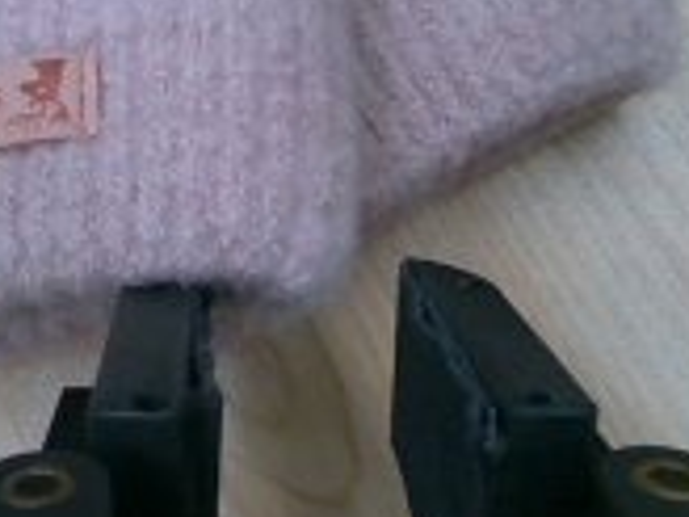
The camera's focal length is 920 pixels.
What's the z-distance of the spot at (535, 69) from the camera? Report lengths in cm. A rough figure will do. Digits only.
12
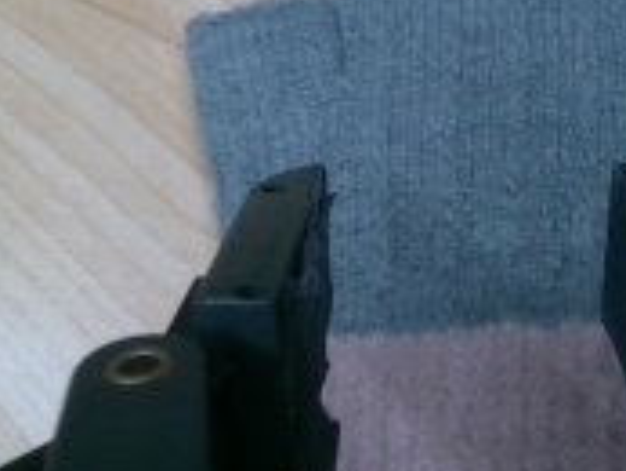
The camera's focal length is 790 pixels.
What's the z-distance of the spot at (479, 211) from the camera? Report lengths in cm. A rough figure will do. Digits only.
14
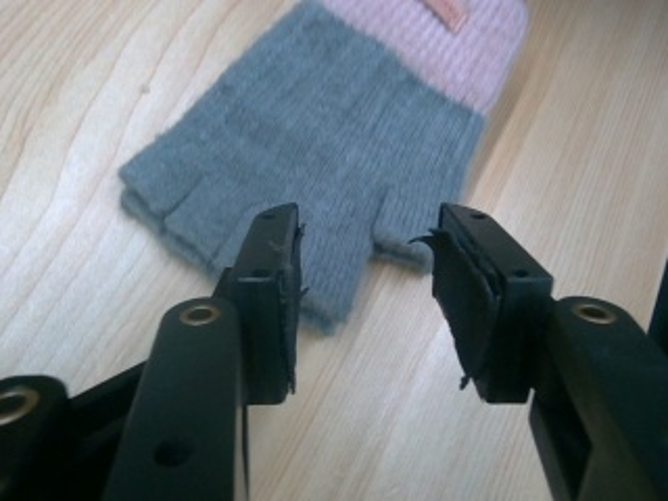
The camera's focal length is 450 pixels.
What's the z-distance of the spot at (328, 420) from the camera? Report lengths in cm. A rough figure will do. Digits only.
16
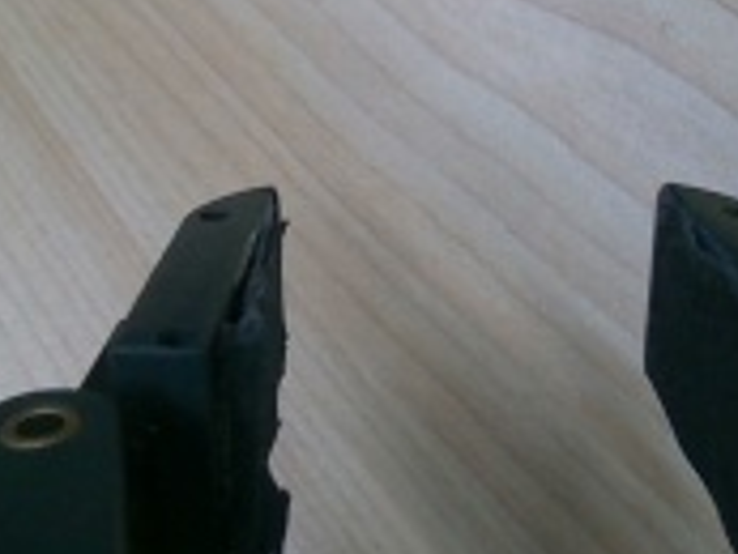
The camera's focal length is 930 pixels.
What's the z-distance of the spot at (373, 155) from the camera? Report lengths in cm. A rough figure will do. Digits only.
14
